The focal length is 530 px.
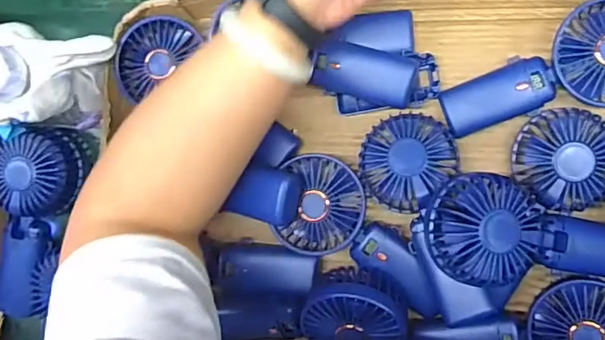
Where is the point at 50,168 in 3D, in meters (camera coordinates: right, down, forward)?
(-0.233, -0.002, 0.519)

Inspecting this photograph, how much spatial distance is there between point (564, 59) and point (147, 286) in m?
0.36

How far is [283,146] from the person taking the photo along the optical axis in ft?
1.57

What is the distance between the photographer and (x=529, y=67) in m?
0.42

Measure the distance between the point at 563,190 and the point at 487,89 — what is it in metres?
0.10

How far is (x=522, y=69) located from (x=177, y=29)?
309 mm

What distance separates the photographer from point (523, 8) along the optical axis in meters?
0.44

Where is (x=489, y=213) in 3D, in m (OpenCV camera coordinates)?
(0.136, 0.032, 0.369)

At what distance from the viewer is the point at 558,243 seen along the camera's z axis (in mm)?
396

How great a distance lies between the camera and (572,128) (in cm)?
41.0

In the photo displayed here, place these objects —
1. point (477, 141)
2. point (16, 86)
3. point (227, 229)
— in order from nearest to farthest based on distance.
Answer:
point (16, 86)
point (477, 141)
point (227, 229)

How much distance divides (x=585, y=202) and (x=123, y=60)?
0.42 m

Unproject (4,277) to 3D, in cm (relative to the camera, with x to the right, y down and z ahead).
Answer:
(-28.2, 10.3, 53.9)

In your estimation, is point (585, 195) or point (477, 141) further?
point (477, 141)

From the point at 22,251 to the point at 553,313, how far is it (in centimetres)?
48.7

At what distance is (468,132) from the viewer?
1.448 feet

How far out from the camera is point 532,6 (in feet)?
1.42

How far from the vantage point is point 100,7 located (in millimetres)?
555

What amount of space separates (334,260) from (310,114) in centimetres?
27.8

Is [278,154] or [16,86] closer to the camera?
[16,86]

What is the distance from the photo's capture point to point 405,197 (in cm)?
43.1

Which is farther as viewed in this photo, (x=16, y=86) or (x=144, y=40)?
(x=144, y=40)

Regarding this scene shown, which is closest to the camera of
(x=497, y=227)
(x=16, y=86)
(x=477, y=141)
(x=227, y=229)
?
(x=497, y=227)
